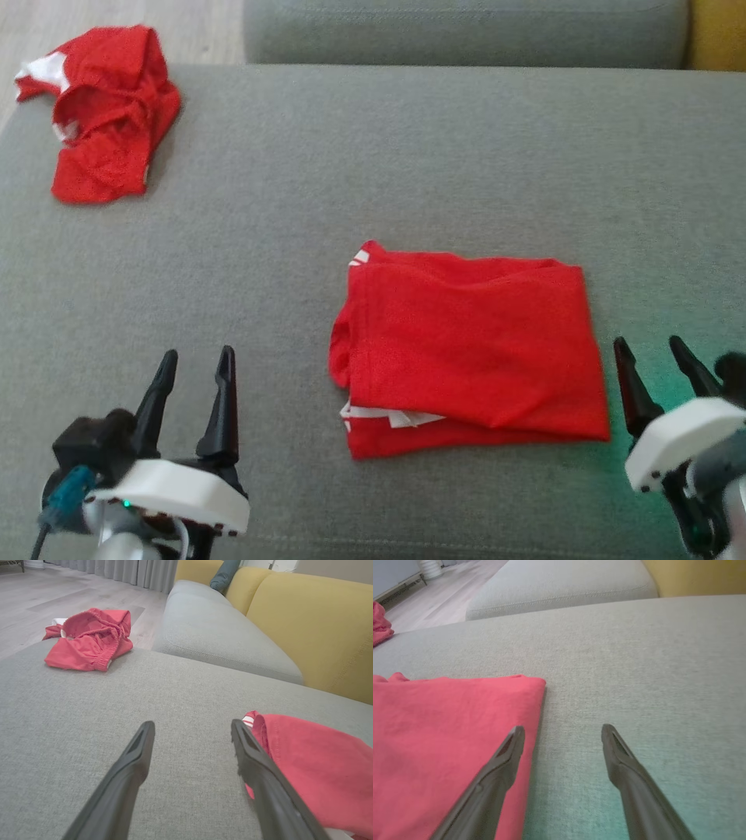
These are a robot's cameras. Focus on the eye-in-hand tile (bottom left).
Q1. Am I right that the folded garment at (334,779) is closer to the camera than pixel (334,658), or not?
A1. Yep.

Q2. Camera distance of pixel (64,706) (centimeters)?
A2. 23.9

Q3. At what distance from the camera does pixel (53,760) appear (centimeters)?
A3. 18.1

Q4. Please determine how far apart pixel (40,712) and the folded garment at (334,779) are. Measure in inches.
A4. 13.2

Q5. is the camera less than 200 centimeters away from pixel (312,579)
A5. Yep.

